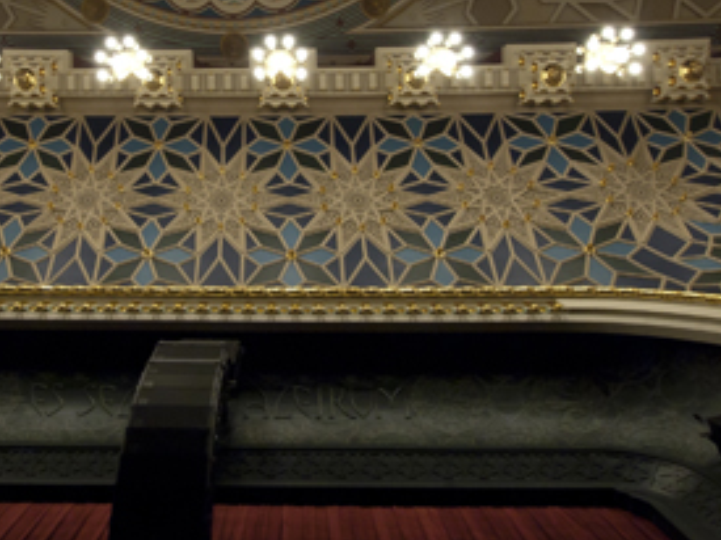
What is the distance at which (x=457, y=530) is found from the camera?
17.6 feet

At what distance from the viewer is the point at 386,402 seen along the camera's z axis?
21.3ft

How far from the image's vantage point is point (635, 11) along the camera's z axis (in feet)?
26.2

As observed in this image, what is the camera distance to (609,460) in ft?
20.4

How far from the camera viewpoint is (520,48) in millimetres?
7647

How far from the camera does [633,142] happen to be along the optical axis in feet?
25.7

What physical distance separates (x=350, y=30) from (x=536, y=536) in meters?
5.81

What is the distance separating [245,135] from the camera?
24.4 feet

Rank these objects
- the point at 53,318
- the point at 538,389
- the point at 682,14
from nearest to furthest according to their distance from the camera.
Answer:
1. the point at 53,318
2. the point at 538,389
3. the point at 682,14

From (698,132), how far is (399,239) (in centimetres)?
389

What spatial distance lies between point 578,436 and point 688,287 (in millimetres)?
1885

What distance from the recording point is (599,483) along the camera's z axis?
6.05 metres

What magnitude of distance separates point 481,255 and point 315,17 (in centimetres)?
368

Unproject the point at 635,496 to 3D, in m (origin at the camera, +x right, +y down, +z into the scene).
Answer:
(2.15, 1.75, 5.89)

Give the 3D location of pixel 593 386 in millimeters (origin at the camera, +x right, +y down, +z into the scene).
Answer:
(2181, 1031, 6760)

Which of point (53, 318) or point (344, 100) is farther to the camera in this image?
point (344, 100)

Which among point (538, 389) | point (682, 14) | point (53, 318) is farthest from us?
point (682, 14)

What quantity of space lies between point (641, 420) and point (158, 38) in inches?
269

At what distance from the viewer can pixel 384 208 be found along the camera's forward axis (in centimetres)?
732

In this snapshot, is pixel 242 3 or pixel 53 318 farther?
pixel 242 3

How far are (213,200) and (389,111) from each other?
2.53 meters

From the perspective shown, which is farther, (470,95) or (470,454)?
(470,95)

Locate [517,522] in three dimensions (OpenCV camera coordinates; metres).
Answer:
(1.14, 1.90, 5.53)
